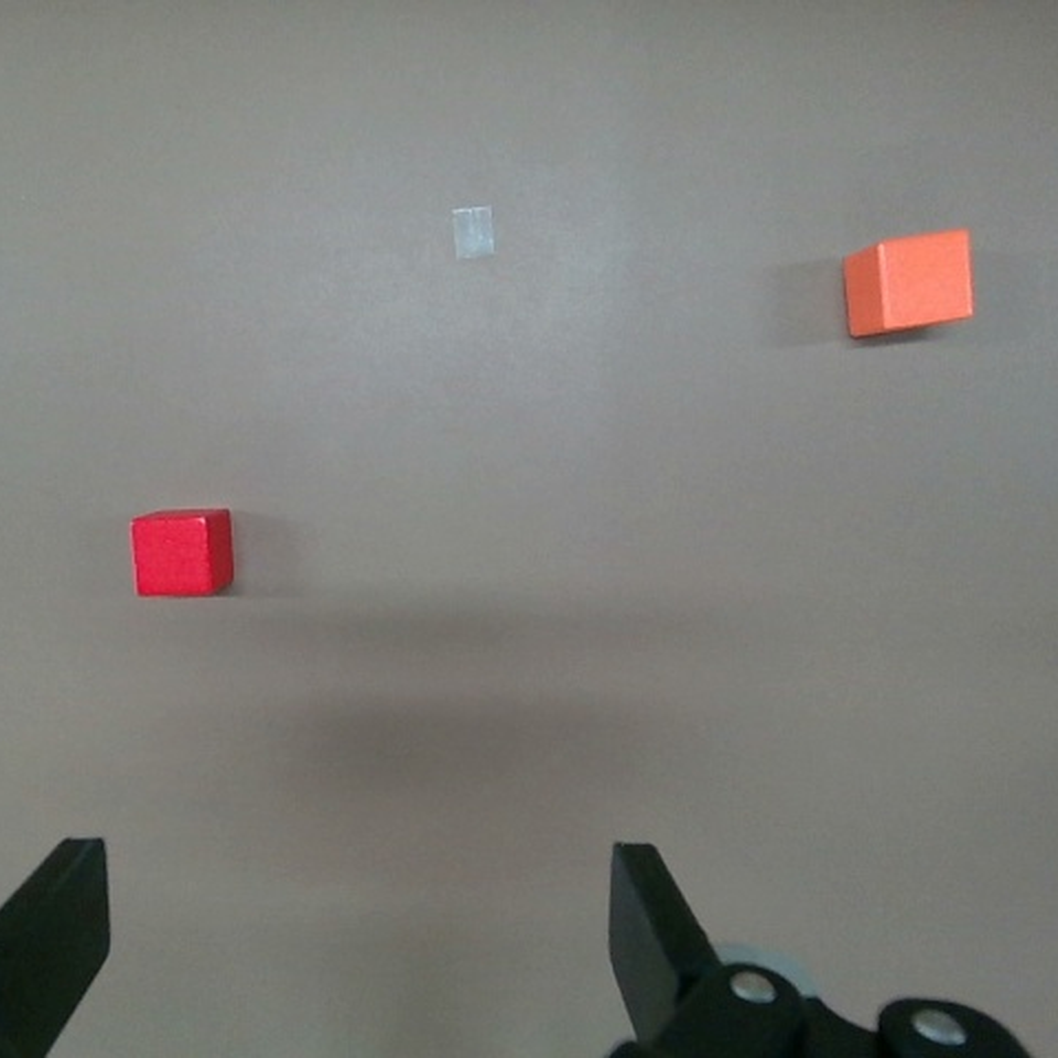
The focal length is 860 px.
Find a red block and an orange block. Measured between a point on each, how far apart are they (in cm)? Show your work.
Red block: pixel (181, 549), depth ≈ 53.0 cm
Orange block: pixel (911, 281), depth ≈ 48.2 cm
Difference in the image plane ≈ 45.4 cm
Depth difference = 53.0 − 48.2 = 4.8 cm
Total distance = √(difference in the image plane² + depth difference²) = √(45.4² + 4.8²) = 45.7 cm
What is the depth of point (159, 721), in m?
0.596
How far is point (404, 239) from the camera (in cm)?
53.8
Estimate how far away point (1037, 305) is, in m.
0.518
